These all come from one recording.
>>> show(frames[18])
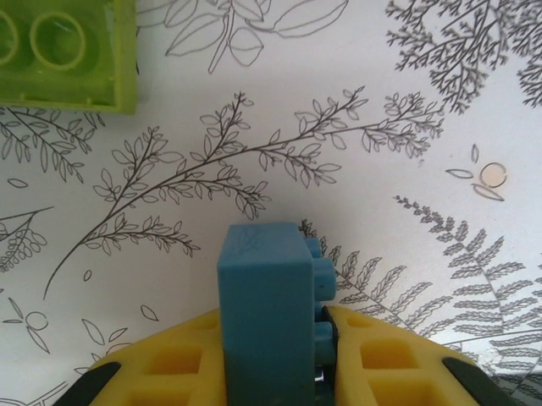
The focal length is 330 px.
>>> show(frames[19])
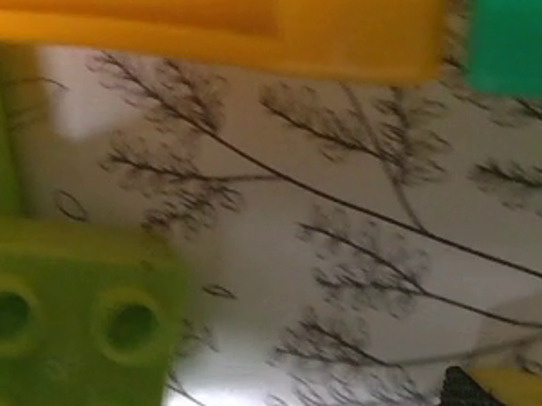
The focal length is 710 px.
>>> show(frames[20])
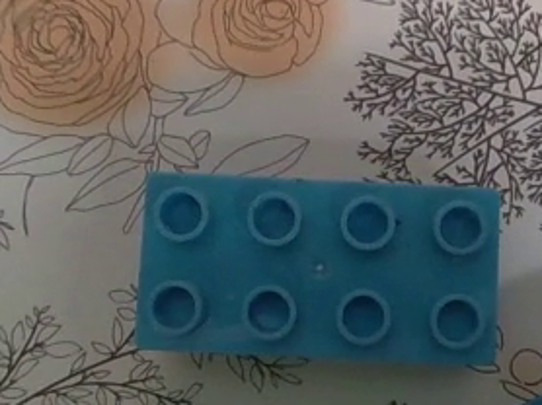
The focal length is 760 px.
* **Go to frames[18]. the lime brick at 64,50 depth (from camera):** 8 cm
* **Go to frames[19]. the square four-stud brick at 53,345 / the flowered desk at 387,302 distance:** 5 cm
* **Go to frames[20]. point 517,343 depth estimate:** 15 cm
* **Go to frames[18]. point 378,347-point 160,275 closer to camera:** point 378,347
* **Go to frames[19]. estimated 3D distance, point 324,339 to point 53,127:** 6 cm
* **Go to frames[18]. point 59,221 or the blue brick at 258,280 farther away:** point 59,221
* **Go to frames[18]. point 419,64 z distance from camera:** 9 cm
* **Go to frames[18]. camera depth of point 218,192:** 10 cm
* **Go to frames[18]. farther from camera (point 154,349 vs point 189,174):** point 189,174
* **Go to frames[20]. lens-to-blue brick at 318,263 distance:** 13 cm
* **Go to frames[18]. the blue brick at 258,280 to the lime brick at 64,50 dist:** 8 cm
